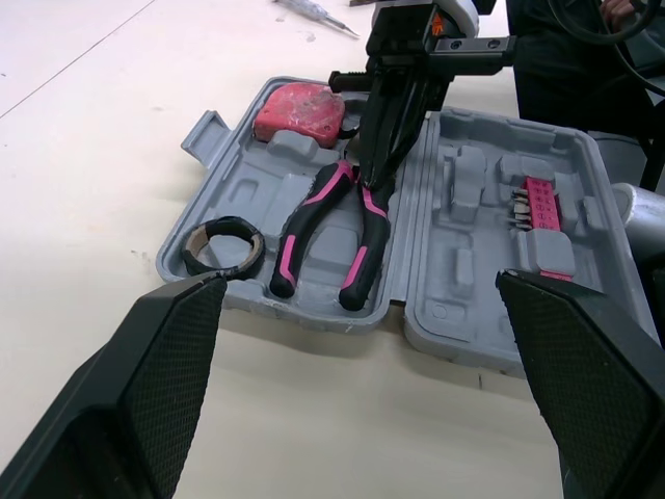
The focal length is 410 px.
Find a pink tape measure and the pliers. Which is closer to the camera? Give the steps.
Pink tape measure: at (300, 108), depth ≈ 28.8 cm
Pliers: at (309, 220), depth ≈ 22.3 cm
Depths: 22.3 < 28.8
Closer: pliers
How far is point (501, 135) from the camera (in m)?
0.29
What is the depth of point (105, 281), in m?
0.22
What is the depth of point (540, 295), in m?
0.08
